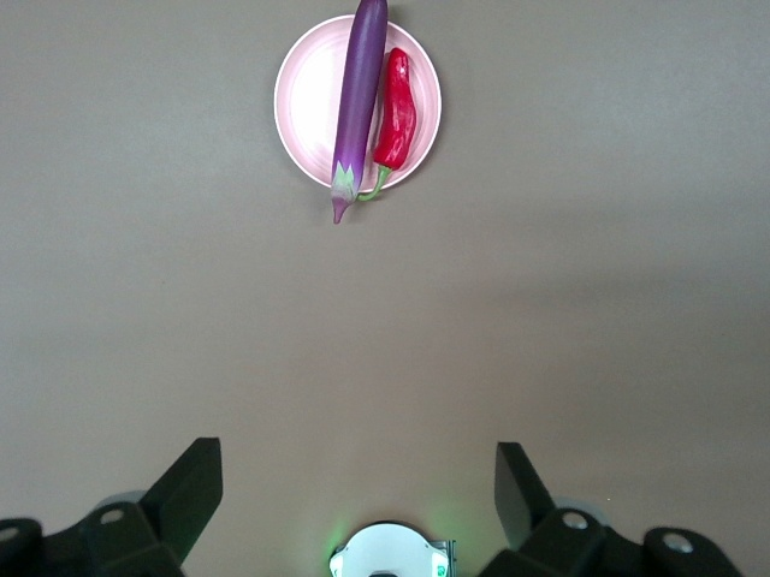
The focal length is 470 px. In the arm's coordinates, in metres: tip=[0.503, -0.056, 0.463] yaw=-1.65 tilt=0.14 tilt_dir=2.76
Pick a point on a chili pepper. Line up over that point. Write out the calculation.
Chili pepper: at (400, 120)
Spot straight below the gripper: (395, 263)
Offset right in the picture ≈ 0.008 m
Offset up in the picture ≈ 0.172 m
Picture right, in the arm's axes = (cos(yaw), sin(yaw)) = (cos(-1.65), sin(-1.65)) = (-0.079, -0.997)
Picture up, in the arm's axes = (-sin(yaw), cos(yaw)) = (0.997, -0.079)
Move = offset right × picture right + offset up × picture up = 0.008 × (-0.079, -0.997) + 0.172 × (0.997, -0.079) = (0.171, -0.022) m
Goal = tip + move = (0.503, -0.056) + (0.171, -0.022) = (0.674, -0.078) m
Distance to move = √(0.171² + (-0.022)²) = 0.172 m
Lined up to begin with (within 0.02 m)? 0.172 ≥ 0.02, so no
